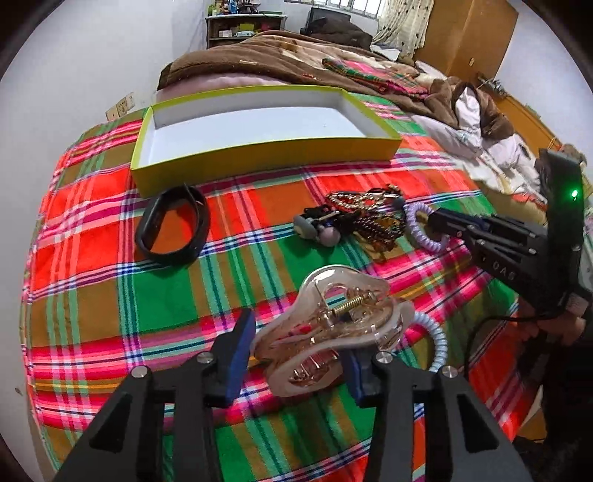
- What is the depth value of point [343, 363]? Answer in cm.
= 8.7
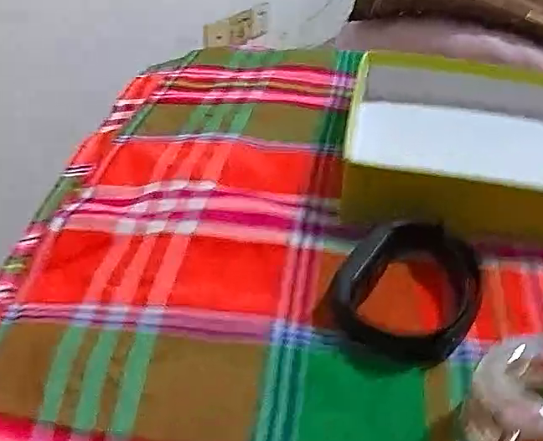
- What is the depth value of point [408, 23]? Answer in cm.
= 55.4
